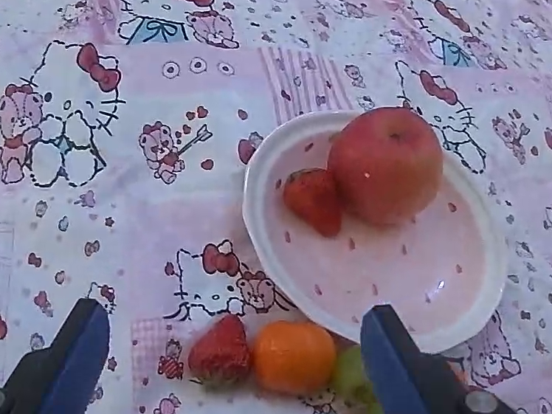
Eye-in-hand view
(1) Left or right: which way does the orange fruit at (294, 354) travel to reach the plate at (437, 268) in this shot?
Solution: right
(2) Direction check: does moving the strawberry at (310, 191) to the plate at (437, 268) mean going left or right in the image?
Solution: right
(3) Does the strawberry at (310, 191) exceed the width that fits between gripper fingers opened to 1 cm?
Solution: yes
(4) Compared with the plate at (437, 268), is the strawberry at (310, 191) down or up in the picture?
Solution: up
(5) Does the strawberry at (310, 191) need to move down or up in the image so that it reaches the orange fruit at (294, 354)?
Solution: down
